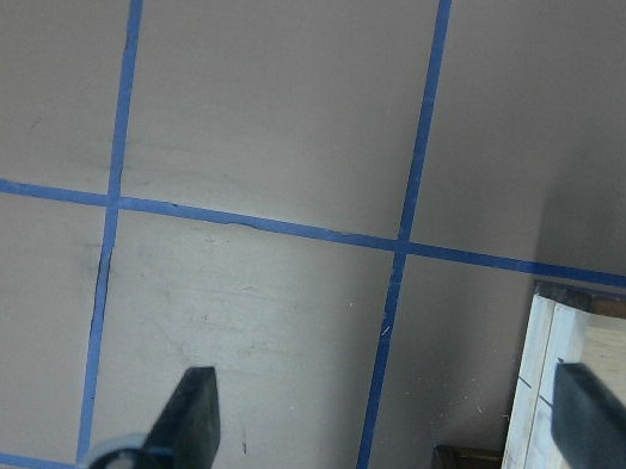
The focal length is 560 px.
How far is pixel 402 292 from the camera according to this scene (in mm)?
460

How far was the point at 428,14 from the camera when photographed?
17.15 inches

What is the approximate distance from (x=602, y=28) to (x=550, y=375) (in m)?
0.289

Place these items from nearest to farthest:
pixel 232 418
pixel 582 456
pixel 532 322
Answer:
1. pixel 582 456
2. pixel 532 322
3. pixel 232 418

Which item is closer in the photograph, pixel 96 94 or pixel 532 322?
pixel 532 322

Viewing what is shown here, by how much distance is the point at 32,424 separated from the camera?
0.486 meters

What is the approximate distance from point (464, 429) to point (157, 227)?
0.308 metres

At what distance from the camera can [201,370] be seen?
14.3 centimetres

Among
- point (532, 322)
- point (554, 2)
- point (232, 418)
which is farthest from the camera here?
point (232, 418)

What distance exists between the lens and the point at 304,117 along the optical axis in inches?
17.65

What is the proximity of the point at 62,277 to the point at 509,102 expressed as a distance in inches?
15.38

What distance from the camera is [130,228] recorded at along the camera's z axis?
464mm

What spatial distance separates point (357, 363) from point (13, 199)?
0.311 metres

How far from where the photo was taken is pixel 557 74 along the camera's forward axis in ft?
1.431

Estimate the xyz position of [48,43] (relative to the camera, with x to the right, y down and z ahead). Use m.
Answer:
(-0.208, -0.150, 0.451)

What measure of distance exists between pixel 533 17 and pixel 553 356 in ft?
0.897

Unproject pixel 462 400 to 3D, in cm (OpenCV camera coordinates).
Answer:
(12.7, 14.1, 46.8)

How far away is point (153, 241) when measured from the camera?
1.524ft

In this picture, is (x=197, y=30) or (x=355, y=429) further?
(x=355, y=429)

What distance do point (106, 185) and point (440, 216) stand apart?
27.1 centimetres

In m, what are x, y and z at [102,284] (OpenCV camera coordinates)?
(-0.173, 0.041, 0.470)

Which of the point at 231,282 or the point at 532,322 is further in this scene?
the point at 231,282

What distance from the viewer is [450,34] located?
1.431 ft
